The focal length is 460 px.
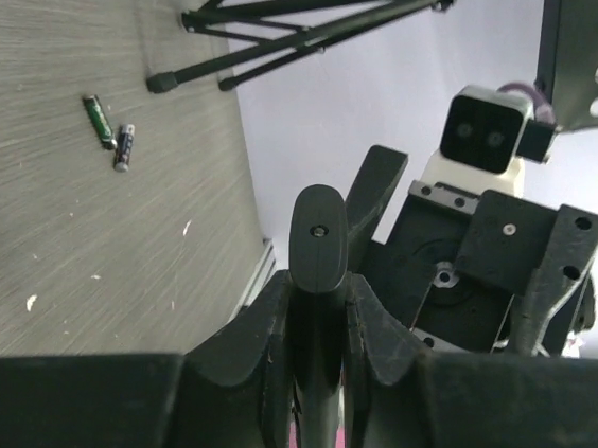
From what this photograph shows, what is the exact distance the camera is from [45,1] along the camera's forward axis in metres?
0.312

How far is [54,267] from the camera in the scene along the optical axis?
0.990 feet

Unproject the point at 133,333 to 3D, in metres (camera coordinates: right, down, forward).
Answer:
(-0.137, 0.090, 0.386)

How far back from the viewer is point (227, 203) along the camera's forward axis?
63.9 centimetres

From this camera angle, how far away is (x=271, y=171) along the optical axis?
797 millimetres

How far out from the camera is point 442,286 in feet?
0.796

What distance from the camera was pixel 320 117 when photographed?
2.479 ft

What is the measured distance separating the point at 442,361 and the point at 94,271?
349 mm

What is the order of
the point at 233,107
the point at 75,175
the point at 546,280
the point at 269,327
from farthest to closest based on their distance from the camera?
1. the point at 233,107
2. the point at 75,175
3. the point at 546,280
4. the point at 269,327

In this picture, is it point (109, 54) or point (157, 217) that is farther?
point (157, 217)

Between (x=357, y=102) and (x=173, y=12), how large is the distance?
13.06 inches

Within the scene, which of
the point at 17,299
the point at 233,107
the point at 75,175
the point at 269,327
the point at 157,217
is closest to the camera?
the point at 269,327

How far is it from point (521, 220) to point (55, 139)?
295mm

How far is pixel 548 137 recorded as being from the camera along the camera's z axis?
0.244 m

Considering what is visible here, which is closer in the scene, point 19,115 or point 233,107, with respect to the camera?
point 19,115

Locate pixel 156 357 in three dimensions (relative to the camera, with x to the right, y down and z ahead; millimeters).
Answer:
(-11, 10, 35)

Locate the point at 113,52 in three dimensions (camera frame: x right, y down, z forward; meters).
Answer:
(-0.154, -0.144, 0.389)

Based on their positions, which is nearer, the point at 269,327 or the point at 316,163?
the point at 269,327

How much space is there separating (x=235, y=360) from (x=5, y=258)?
0.805 ft

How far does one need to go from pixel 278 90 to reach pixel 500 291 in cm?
59.0

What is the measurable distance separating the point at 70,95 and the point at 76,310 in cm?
15.1

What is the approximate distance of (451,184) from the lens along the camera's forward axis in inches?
10.63

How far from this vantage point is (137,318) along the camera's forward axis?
0.393 metres
